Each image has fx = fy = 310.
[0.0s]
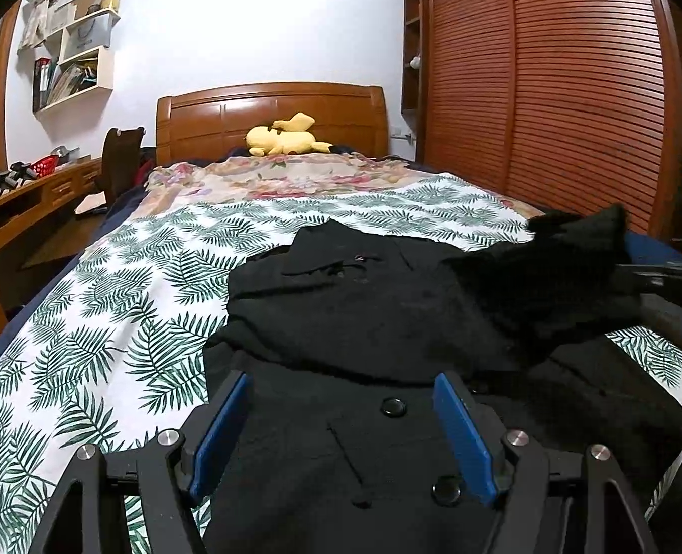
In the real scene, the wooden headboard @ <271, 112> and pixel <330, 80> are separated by 44.0 cm, point to point.
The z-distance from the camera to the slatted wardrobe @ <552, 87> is 72.9 cm.
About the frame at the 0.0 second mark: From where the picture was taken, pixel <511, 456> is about 6.4 cm away.
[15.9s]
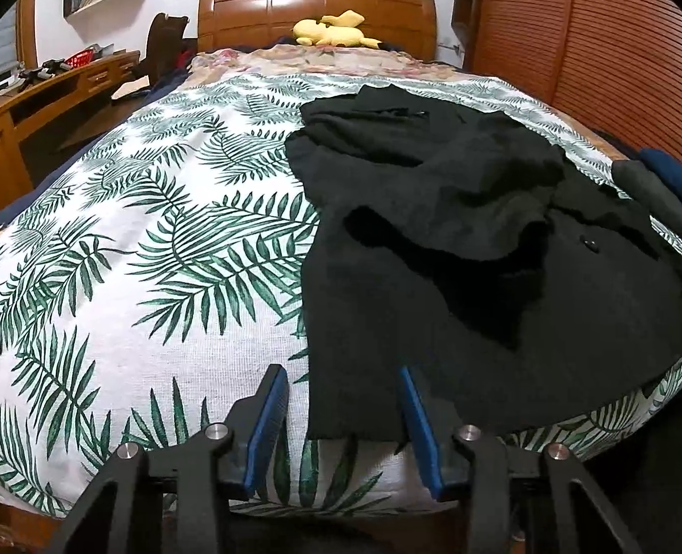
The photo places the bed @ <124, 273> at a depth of 16.4 cm.
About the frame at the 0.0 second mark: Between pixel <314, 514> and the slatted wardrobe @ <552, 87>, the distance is 123.6 cm.
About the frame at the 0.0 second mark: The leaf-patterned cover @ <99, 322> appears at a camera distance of 34.7 cm.
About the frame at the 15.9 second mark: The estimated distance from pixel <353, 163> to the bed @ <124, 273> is 23.2 cm.
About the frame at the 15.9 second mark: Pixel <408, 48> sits 148.0 cm from the camera.
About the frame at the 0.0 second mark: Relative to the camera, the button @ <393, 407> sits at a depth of 25.4 cm.
